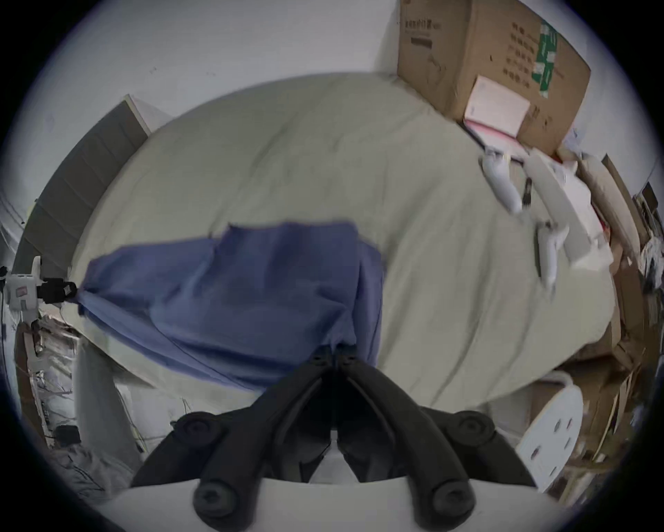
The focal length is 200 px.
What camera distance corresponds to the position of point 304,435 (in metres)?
0.062

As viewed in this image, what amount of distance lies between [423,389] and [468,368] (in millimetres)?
55

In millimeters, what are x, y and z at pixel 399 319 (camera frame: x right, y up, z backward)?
(67, -52, -182)

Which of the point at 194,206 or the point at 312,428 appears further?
the point at 194,206

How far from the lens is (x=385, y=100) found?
413 mm

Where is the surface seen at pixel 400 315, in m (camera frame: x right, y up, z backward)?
(0.068, -0.048, -0.183)

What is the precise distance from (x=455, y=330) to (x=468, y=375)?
52 millimetres

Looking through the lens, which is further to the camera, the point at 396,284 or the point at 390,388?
the point at 396,284

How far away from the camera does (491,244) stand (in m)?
0.211

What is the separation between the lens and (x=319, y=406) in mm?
76

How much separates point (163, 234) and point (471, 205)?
0.503m

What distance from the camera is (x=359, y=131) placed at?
326mm

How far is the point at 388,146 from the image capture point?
30.0 cm

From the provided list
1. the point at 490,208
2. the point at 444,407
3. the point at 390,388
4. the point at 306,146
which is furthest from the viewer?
the point at 306,146

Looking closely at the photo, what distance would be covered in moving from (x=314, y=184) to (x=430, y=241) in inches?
6.87

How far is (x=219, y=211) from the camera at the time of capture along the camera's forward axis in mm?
260

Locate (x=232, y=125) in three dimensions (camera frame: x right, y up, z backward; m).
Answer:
(-0.276, 0.388, -0.408)

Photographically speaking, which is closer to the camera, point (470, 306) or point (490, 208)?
point (470, 306)

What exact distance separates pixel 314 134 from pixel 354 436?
42.9 centimetres

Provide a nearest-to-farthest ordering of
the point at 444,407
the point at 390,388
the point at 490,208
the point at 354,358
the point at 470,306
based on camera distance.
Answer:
1. the point at 390,388
2. the point at 354,358
3. the point at 444,407
4. the point at 470,306
5. the point at 490,208

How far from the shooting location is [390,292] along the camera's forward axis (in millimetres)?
193

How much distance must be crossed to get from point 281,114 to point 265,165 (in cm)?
24.4

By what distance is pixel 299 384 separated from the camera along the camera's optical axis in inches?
2.76
